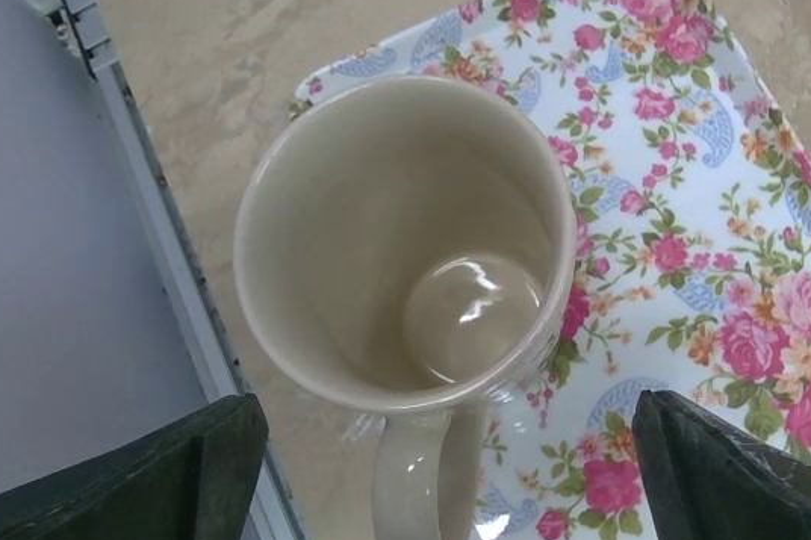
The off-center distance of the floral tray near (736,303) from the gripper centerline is 120mm to the right.
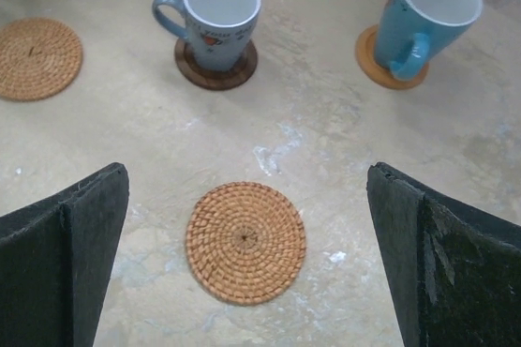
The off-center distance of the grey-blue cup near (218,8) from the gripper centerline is 30mm to the left.
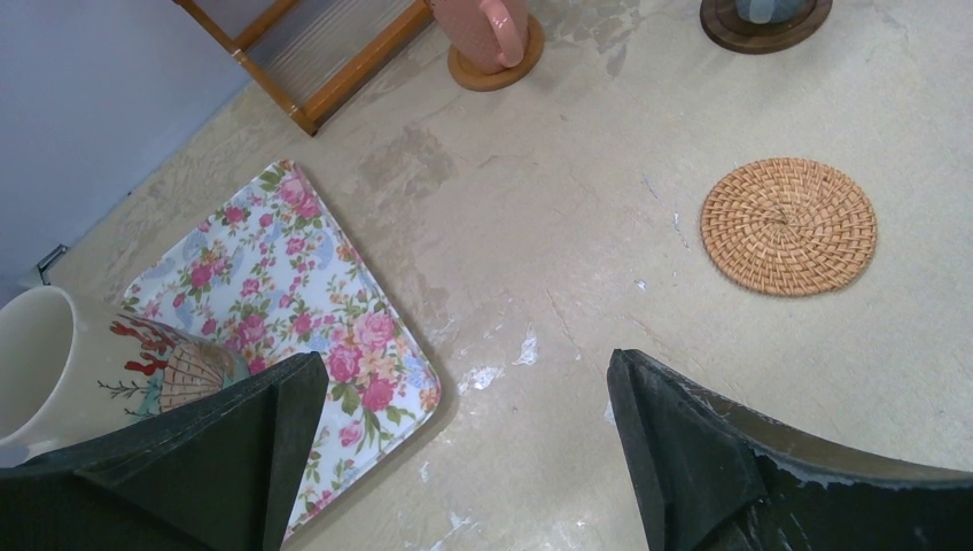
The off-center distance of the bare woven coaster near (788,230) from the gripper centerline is 194mm to the right.
